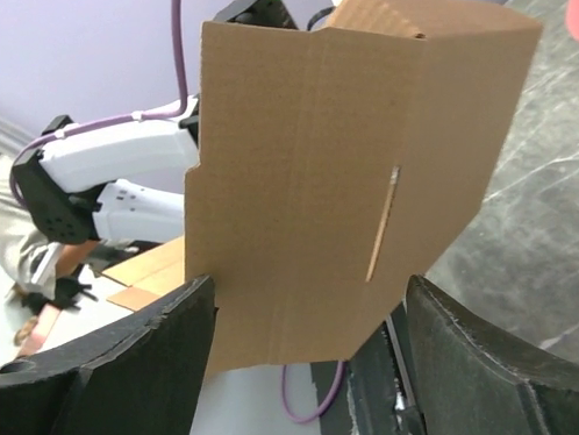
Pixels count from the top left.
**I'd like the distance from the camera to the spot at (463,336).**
8.9 centimeters

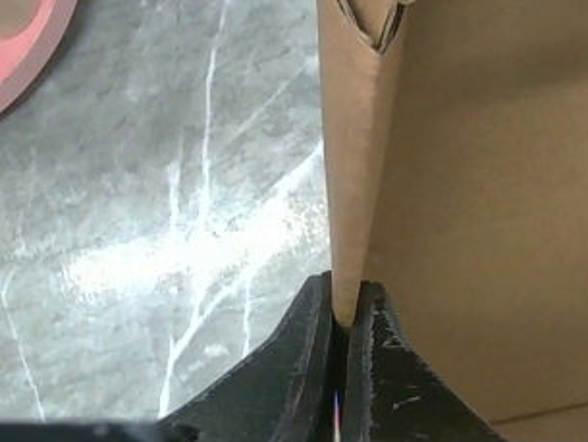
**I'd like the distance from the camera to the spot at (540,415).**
19.6 centimeters

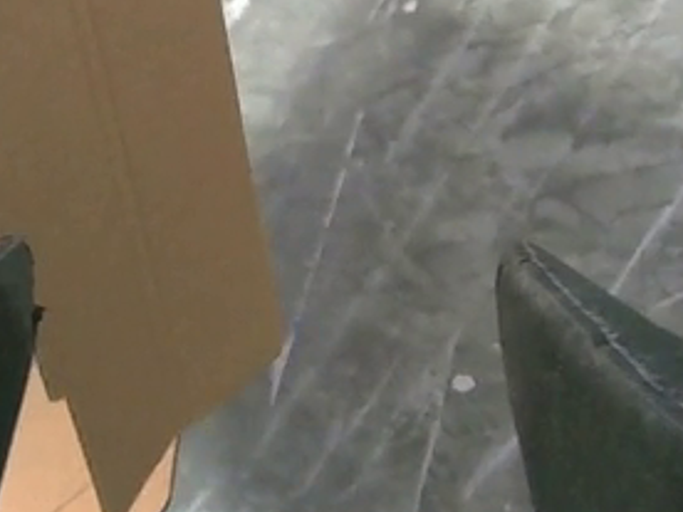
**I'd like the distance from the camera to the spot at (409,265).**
32.4 centimeters

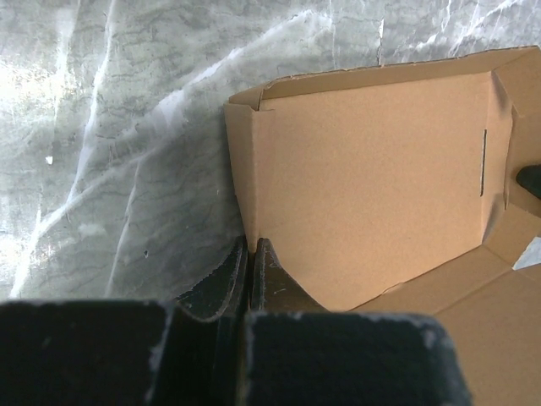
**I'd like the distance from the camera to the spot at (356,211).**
18.4 centimeters

